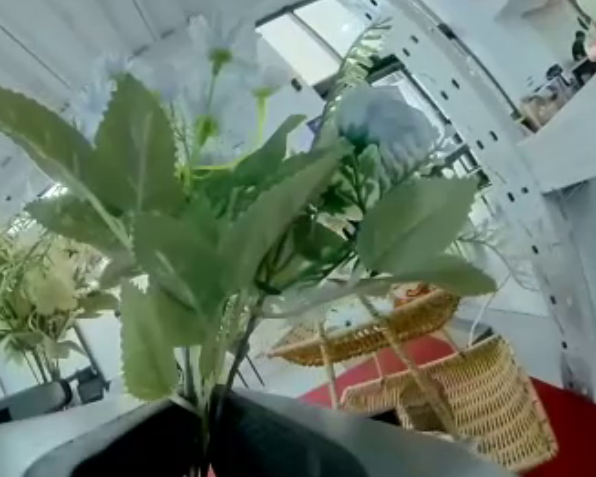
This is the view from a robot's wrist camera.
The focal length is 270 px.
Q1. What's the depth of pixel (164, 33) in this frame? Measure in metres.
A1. 1.689 m

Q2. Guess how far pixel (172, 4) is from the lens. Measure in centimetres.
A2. 150.9 cm

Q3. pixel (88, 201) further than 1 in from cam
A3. yes

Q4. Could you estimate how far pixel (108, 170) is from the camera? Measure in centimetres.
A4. 7.5 cm

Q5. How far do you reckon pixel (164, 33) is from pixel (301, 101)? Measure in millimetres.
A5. 2440 mm

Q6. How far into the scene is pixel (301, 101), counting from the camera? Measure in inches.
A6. 152.6 in

